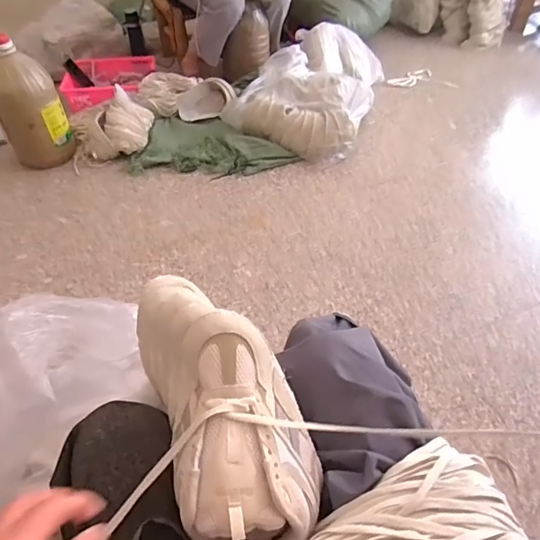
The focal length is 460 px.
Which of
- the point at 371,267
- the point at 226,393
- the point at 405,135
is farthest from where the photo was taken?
the point at 405,135

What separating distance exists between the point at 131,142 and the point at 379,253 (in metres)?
0.903

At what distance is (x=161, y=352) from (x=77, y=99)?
5.130ft

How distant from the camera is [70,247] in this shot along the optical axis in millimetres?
1272

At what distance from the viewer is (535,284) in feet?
3.906

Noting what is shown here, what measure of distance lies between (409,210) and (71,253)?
0.986 m

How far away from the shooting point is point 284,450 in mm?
408

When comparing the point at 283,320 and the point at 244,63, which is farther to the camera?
the point at 244,63

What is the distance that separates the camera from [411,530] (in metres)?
0.367

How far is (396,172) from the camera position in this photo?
5.114 ft

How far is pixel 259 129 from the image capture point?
1600 mm

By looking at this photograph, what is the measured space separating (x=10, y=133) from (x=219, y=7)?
84.6 centimetres

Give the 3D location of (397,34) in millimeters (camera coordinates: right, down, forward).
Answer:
(679, -1254, 2443)

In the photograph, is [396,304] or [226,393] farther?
[396,304]

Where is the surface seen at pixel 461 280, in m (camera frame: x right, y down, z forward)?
(0.502, 0.028, 1.202)

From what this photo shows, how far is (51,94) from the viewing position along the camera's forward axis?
4.665ft

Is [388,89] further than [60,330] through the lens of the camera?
Yes

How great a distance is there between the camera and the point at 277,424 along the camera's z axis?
1.375 ft

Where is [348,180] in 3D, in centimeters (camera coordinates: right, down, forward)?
(25.9, -29.3, 150.8)

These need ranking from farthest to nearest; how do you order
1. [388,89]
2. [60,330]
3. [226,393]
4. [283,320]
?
[388,89], [283,320], [60,330], [226,393]

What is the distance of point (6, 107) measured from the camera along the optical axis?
1.360 meters

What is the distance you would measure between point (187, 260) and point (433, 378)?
682 mm

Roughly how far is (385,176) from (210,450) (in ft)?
4.250
